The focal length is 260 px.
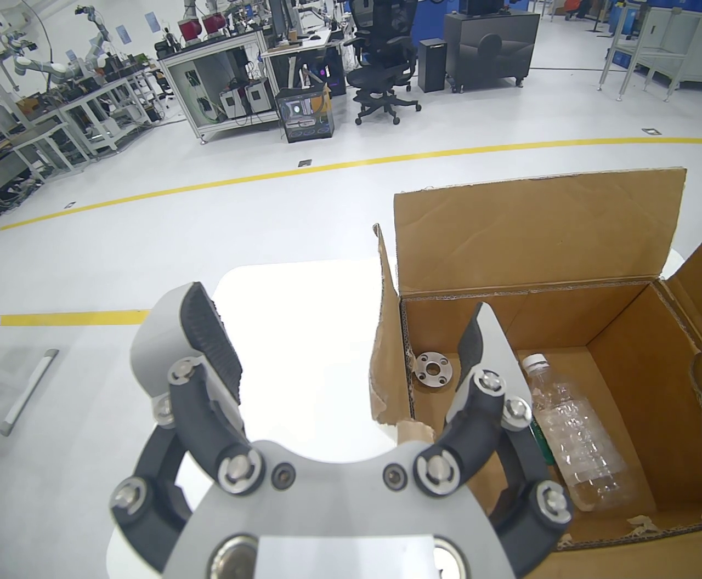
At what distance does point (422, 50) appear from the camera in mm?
2783

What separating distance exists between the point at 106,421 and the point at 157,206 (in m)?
1.807

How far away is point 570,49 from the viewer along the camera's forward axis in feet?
11.488

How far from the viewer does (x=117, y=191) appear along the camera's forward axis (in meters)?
2.559

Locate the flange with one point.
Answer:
[433, 371]

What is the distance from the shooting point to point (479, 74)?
8.844 feet

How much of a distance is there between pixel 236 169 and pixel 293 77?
1.036 metres

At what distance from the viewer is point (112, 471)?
0.963 m

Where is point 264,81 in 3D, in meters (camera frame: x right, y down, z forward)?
(-0.797, -2.163, 2.590)

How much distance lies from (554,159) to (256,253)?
2.188m

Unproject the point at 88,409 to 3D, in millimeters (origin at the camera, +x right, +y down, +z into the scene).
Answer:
(-1182, 550, 1138)

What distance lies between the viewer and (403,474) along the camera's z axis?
0.061 metres

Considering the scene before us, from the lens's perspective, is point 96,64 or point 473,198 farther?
point 96,64

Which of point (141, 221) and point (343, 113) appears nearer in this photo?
point (141, 221)

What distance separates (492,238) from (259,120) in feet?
10.624

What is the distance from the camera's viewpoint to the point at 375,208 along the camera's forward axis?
1.732 metres

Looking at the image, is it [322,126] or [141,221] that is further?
[322,126]

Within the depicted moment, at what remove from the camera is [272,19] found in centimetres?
205.9
